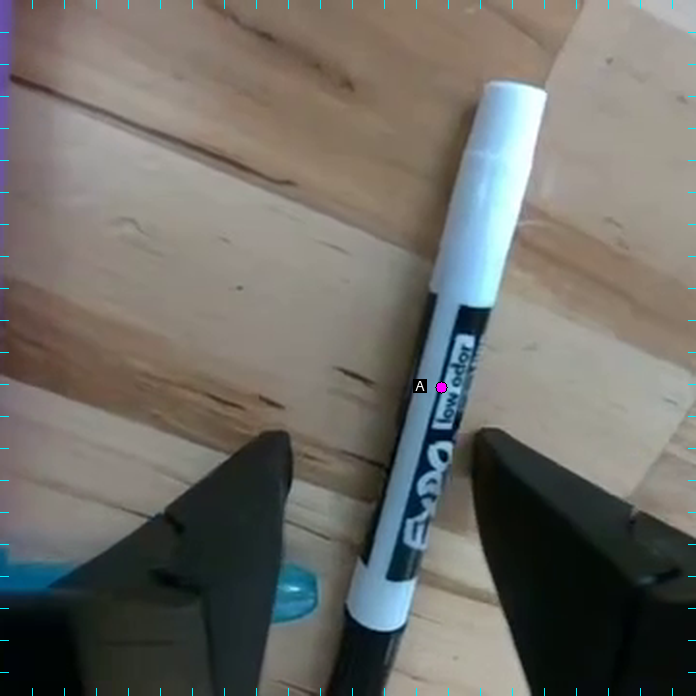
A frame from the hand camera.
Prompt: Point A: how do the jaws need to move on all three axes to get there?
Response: 0.005 meters to the right, 0.022 meters up and 0.019 meters back

